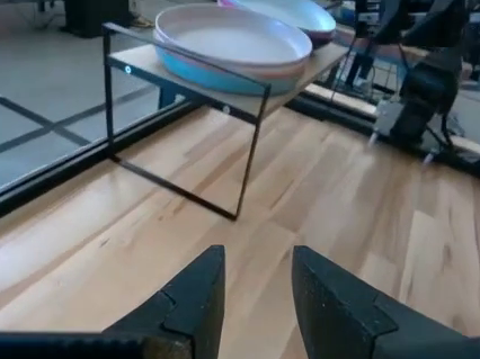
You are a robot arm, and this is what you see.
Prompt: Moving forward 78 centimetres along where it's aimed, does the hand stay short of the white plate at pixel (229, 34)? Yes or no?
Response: no

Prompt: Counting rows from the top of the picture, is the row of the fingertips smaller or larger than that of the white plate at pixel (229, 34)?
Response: larger

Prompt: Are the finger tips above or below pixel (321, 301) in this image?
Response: above

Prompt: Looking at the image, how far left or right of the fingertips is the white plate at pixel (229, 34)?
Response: 1.3 centimetres to the left

